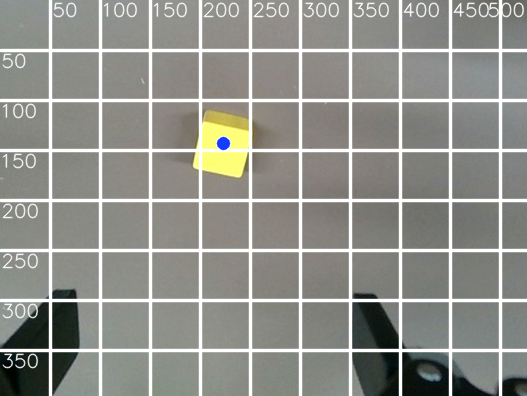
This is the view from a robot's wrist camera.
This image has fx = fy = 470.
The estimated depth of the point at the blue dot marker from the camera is 457 mm.
